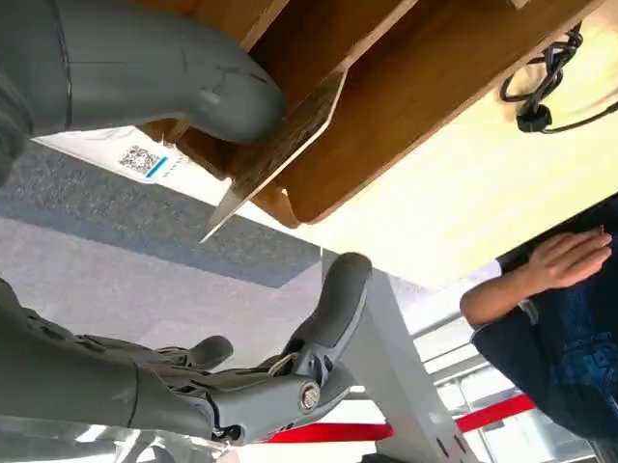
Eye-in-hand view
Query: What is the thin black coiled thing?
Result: A black cable
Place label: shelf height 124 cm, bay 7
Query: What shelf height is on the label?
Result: 124 cm
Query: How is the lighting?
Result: It is bright, with the pale tabletop and parts of the background looking washed out.
Query: What's the distance to the spot seen at (407, 106) from the camera position? (Unit: millimeters) Roughly is fine. Answer in JSON.
Result: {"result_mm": 147}
Query: How much distance lies between the surface at (224, 307) and the surface at (481, 313), point to point? (Unit: millimeters) Roughly is fine. Answer in JSON.
Result: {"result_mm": 1644}
Query: Is the surface at (473, 147) farther from the camera than the surface at (376, 364), or is it the other way around? Answer in JSON.
Result: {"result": "surface at (376, 364)"}
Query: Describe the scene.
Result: A dark grey robotic hand is reaching around a brown wooden organizer with compartments on a pale tabletop. A coiled black cable lies on the table, and a person in dark clothing is at the right edge. Grey carpet and red strips are visible beyond the table.
